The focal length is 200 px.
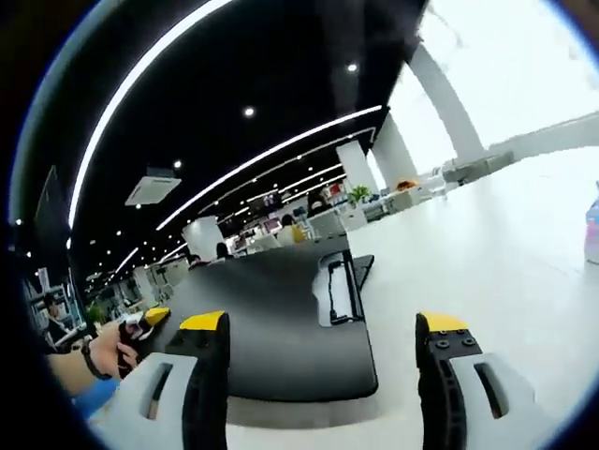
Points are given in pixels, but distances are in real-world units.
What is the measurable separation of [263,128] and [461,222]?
402.3 cm

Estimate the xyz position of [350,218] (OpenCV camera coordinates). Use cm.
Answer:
(50.0, -15.4, 309.5)

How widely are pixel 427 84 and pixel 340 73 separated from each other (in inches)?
59.39

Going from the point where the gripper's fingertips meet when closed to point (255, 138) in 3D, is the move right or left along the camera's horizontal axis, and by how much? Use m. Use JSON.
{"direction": "left", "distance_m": 1.347}

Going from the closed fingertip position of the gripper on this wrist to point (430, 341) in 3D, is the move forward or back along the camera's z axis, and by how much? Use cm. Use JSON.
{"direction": "back", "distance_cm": 5.8}

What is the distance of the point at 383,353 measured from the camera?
14.9 centimetres

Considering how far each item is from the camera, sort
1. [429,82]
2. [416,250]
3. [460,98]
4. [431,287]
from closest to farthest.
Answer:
[431,287], [416,250], [460,98], [429,82]

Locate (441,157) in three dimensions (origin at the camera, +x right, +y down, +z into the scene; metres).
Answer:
(2.164, -1.265, 2.851)

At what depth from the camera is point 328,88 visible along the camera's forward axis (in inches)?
119.75

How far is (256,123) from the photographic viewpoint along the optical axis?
10.711ft

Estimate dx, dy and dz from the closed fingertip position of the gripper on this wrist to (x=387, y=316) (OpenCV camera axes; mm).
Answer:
(69, 46, 76)

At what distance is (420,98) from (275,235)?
3387 mm

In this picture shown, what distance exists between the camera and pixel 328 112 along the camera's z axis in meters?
3.917

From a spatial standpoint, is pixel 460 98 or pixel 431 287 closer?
pixel 431 287

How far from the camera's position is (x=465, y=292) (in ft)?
0.547

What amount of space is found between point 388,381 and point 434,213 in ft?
1.900

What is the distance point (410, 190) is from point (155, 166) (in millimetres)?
4564

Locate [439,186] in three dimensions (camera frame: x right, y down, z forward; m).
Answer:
(0.515, -0.182, 0.720)

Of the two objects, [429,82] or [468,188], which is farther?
[429,82]

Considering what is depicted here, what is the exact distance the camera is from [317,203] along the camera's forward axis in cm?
300.2

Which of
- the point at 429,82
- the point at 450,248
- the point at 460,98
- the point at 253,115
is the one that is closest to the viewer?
the point at 450,248

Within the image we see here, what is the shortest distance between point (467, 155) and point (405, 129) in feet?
7.141

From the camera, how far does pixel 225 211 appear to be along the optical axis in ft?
17.271

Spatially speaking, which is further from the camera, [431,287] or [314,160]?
[314,160]

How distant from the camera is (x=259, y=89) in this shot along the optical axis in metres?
2.419

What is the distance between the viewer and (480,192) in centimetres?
52.0

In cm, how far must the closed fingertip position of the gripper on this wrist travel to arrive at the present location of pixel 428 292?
14.8
